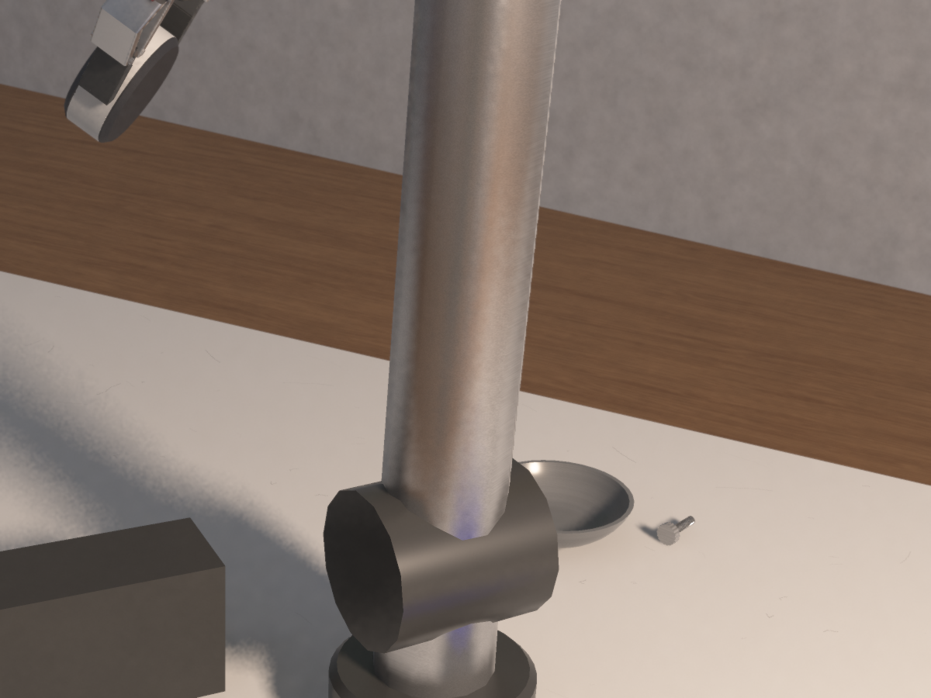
Euclidean the bolt @ x=673, y=530–the surface at x=178, y=242: 289.6cm
the surface at x=369, y=474 depth estimate: 115.9cm
est. distance the surface at x=434, y=145 to the surface at x=181, y=193: 351.7cm
dist the surface at x=443, y=601 to the surface at x=122, y=640: 17.6cm
the bolt @ x=673, y=530 depth value: 108.2cm
